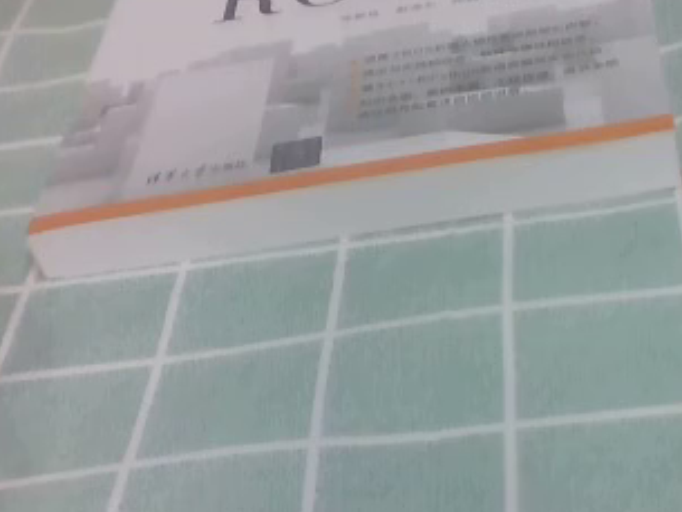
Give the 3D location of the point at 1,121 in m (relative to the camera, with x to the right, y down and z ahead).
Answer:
(-0.118, -0.047, 0.489)

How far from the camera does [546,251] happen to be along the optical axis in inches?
14.24

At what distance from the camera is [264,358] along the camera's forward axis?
0.35 meters

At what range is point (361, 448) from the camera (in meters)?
0.32

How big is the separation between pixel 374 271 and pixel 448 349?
1.63 inches

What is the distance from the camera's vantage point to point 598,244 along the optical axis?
1.179 ft

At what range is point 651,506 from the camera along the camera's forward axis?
11.24 inches

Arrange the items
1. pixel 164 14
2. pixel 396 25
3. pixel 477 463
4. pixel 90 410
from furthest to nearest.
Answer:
pixel 164 14 → pixel 396 25 → pixel 90 410 → pixel 477 463

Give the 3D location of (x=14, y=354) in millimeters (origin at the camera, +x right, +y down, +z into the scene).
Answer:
(-90, 28, 381)

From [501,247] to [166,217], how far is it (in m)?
0.10

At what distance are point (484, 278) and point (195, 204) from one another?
87 millimetres

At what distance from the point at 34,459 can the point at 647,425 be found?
15.3 cm

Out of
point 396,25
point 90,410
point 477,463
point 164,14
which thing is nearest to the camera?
point 477,463

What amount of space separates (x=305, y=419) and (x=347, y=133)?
0.332 feet

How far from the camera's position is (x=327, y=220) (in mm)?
387

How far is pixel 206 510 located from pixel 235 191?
0.348 feet

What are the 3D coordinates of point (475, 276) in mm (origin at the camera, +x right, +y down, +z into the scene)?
(36, 5, 361)

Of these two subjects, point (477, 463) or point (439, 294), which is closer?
point (477, 463)

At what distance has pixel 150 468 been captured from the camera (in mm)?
332

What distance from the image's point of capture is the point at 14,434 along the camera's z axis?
0.35 meters

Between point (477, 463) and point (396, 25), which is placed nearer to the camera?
point (477, 463)

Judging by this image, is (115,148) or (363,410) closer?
(363,410)

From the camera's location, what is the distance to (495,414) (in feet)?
1.04
